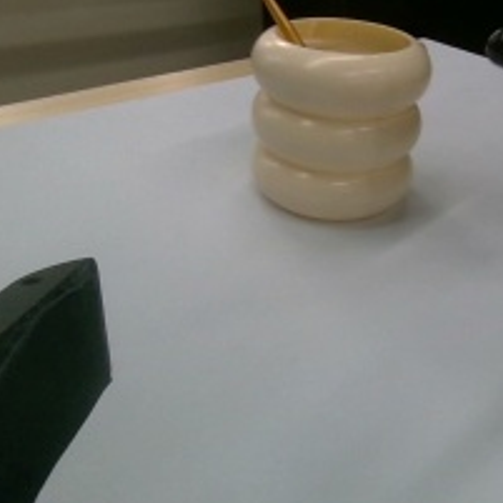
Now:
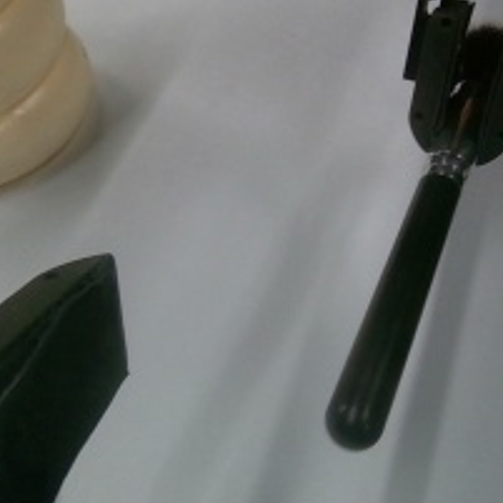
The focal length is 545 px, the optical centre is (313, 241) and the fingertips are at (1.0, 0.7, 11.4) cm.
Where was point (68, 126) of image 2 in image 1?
[386, 203]
